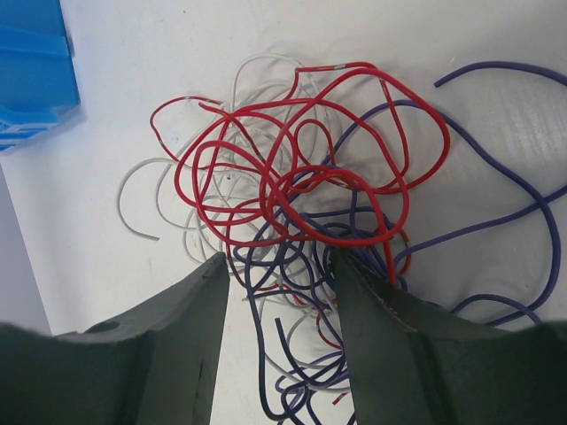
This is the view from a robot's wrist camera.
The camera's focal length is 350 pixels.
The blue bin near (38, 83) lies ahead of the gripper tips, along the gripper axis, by 7.4 inches.
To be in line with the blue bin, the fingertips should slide 8.1 inches to the left.
